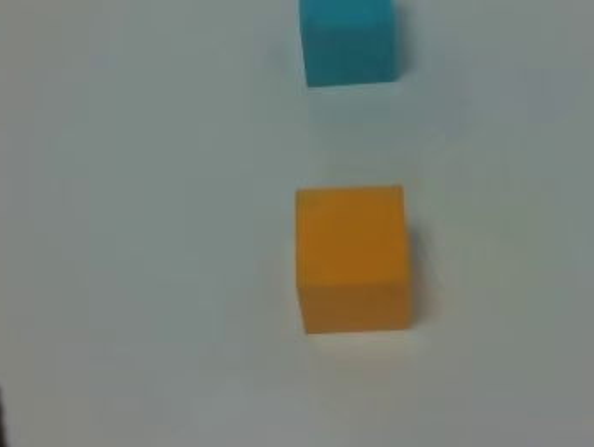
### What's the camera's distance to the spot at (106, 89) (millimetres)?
Depth: 465 millimetres.

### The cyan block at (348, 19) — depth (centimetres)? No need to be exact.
The camera is 43 centimetres from the cyan block at (348, 19).

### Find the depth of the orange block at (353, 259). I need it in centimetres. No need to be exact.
I'd say 36 centimetres.

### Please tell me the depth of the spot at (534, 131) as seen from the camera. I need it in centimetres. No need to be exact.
Somewhere near 44 centimetres.

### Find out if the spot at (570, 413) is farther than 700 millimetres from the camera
no

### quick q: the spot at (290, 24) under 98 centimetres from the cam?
yes

